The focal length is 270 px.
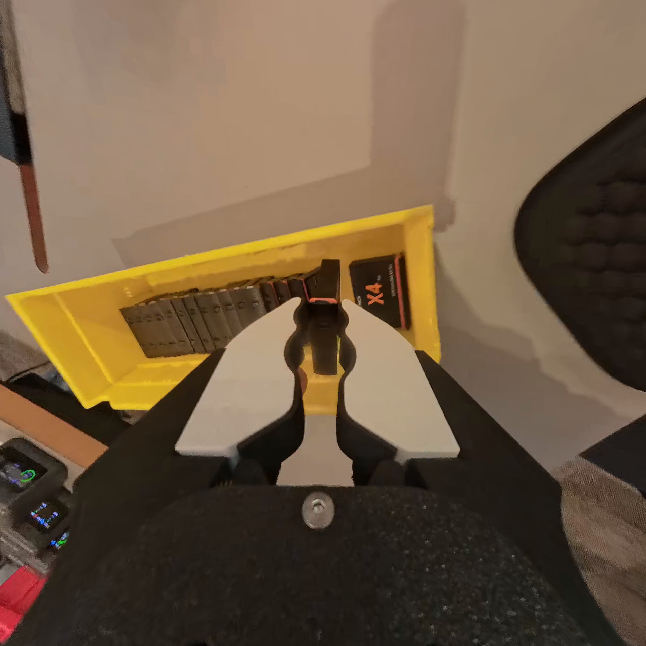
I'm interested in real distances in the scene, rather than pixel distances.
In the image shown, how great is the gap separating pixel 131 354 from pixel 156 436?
10.03 inches

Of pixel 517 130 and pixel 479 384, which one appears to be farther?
pixel 479 384

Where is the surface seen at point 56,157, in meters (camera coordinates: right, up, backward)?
(-0.249, 0.155, -0.254)

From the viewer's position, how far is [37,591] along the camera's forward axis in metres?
0.366

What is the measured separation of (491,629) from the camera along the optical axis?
1.47 inches

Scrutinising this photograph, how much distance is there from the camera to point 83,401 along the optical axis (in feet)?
0.768

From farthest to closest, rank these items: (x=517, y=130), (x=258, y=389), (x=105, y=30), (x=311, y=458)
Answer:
(x=311, y=458) → (x=105, y=30) → (x=517, y=130) → (x=258, y=389)

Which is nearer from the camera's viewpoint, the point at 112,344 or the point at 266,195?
the point at 266,195

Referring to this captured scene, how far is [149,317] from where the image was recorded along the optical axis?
25.3 centimetres

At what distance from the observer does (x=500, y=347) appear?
0.726 feet

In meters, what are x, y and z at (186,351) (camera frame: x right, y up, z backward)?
(-0.131, -0.027, -0.260)

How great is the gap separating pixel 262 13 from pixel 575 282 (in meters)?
0.259

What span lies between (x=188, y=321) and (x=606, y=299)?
1.010 feet

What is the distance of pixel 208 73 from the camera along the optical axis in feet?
0.629

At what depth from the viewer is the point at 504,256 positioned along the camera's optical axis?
0.632 feet

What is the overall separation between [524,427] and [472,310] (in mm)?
128

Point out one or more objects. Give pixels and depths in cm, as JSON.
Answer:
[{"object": "yellow bin", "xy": [87, 335], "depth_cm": 23.6}, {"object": "battery", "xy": [323, 335], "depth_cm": 13.7}]

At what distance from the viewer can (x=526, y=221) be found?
0.172 m
